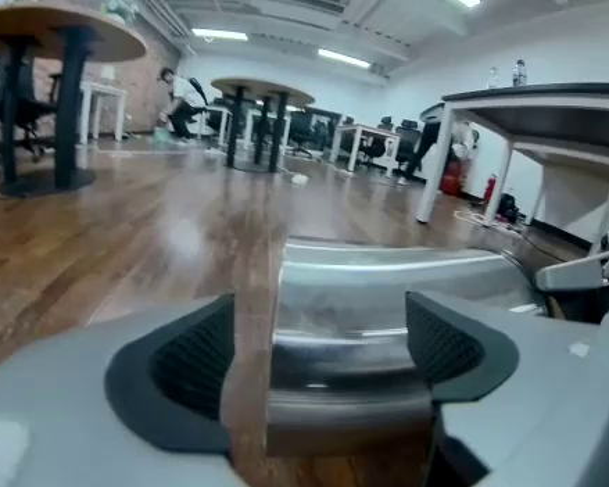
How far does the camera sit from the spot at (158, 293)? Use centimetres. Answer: 39.3 cm.
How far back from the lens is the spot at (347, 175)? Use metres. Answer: 2.461 m.
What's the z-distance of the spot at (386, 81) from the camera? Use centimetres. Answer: 402.8 cm.
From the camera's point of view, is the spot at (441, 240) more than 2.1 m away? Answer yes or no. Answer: No.
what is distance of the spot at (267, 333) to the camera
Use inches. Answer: 14.7 in.
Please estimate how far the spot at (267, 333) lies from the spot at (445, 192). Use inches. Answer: 125.4 in.
